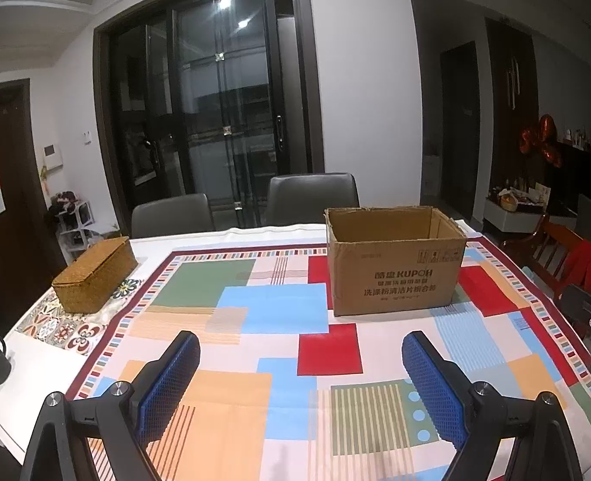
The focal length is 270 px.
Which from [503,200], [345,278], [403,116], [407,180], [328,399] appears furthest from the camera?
[503,200]

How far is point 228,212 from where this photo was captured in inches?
70.55

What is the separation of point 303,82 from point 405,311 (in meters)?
1.35

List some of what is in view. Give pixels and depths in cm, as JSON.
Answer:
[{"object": "open brown cardboard box", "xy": [395, 264], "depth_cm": 39.8}, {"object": "colourful patchwork tablecloth", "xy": [269, 308], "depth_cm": 49.5}, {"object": "woven wicker box", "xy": [96, 273], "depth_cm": 52.2}]

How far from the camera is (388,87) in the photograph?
1249mm

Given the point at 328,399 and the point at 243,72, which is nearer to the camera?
the point at 328,399

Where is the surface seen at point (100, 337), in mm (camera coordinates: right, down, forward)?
(-416, 196, 427)

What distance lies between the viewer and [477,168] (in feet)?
7.63

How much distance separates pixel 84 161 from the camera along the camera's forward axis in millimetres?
1522

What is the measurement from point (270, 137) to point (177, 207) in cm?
82.4

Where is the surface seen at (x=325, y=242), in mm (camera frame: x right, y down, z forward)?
(83, 6, 735)

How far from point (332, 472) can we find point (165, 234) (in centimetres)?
97.1

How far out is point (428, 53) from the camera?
2593mm

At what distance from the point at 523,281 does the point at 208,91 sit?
70.28 inches

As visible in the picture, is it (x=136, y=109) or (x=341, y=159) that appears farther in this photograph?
(x=136, y=109)

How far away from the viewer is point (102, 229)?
1.70 meters

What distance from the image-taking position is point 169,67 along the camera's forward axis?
4.381 feet

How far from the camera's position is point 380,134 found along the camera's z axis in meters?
1.38
